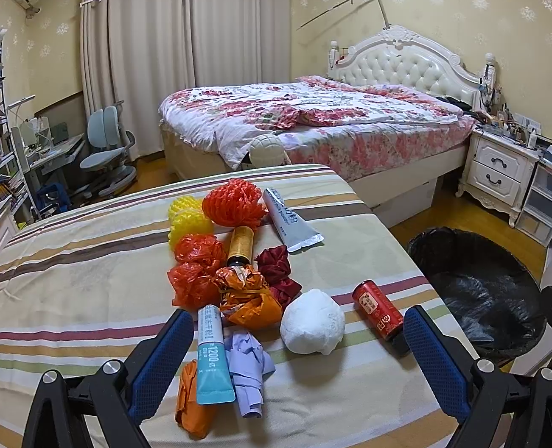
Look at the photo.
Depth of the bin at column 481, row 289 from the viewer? About 362 millimetres
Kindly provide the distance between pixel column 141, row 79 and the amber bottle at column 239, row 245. About 2797 millimetres
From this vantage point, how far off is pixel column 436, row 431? About 108 millimetres
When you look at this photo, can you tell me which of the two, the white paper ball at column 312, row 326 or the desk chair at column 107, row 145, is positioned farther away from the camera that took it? The desk chair
